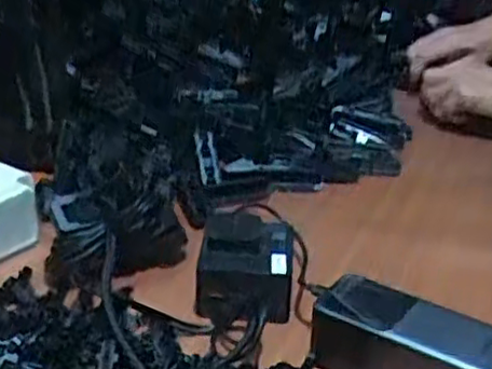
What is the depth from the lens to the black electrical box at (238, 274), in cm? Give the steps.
Edge pixels: (244, 211), (244, 318)
Real size across the view ≈ 8.1 cm
Size in the image = 318 - 211 = 107 px
Focal length ≈ 720 px
Depth = focal length · real size / size in the image = 720 · 8.1 / 107 = 54.5 cm
